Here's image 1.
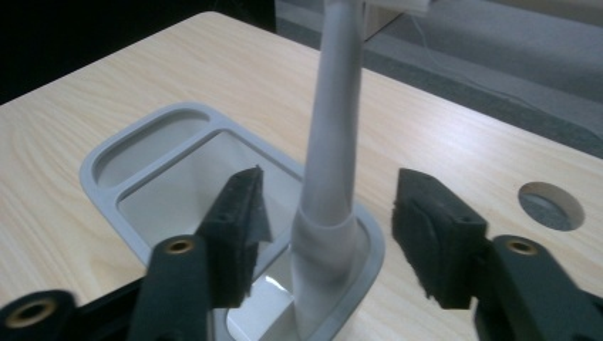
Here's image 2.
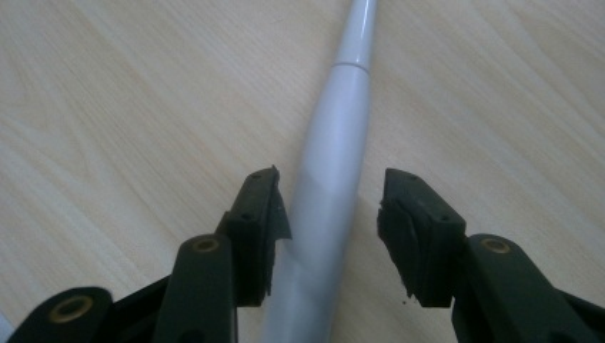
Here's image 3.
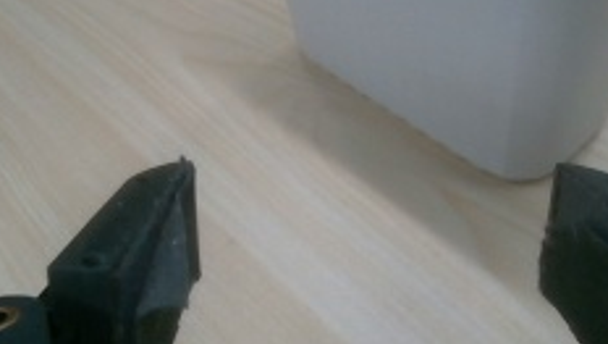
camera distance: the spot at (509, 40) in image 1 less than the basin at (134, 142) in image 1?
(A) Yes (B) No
(B) No
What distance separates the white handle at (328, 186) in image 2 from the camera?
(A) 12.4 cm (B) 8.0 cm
(A) 12.4 cm
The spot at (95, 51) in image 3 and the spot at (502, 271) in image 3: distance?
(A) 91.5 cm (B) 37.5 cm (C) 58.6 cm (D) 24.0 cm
(D) 24.0 cm
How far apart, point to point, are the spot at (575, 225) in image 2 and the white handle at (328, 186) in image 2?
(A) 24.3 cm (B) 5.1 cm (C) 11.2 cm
(C) 11.2 cm
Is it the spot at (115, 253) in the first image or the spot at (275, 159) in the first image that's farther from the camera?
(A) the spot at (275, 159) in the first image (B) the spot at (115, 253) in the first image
(B) the spot at (115, 253) in the first image
